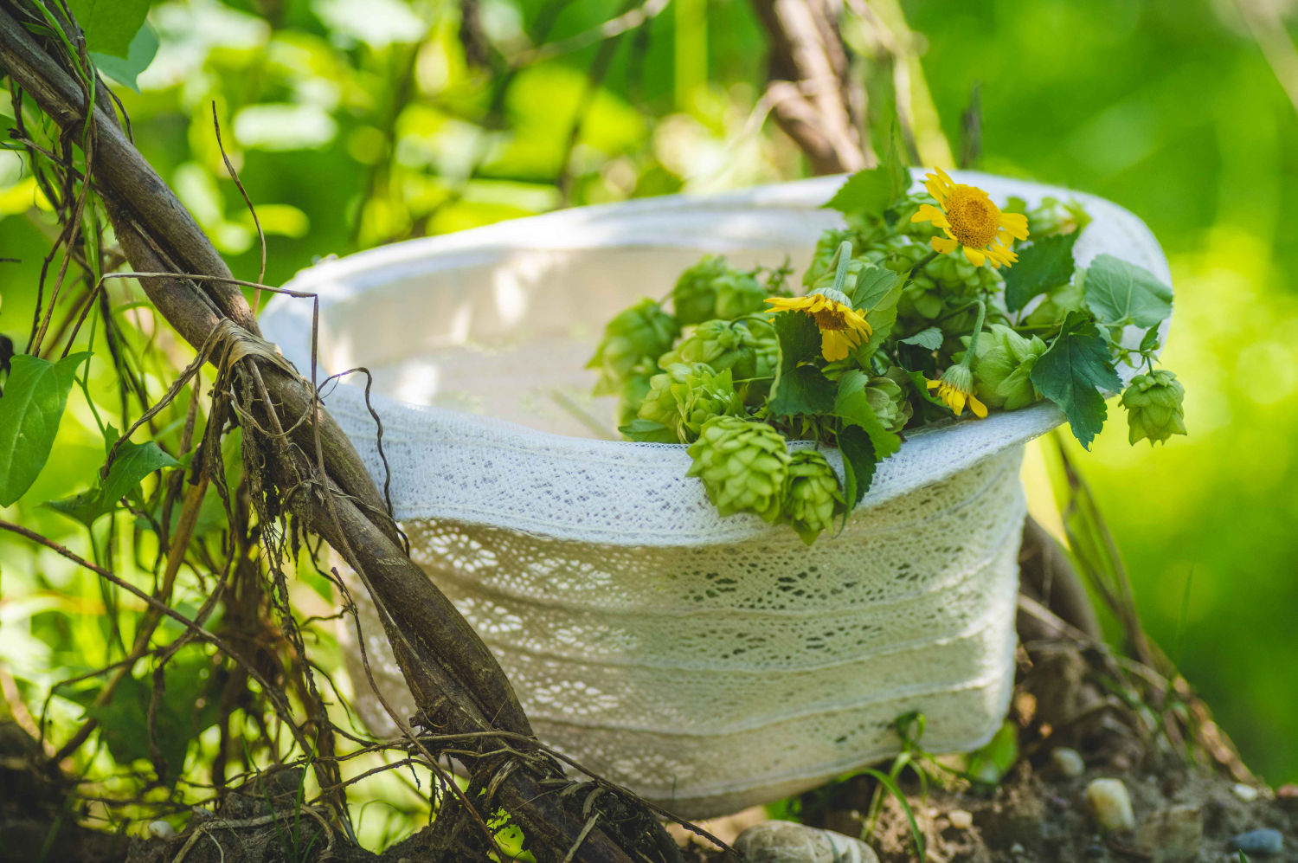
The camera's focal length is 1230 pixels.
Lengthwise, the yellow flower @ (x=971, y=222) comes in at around 3.5 cm.
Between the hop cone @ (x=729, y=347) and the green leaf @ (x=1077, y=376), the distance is 10.4 cm.
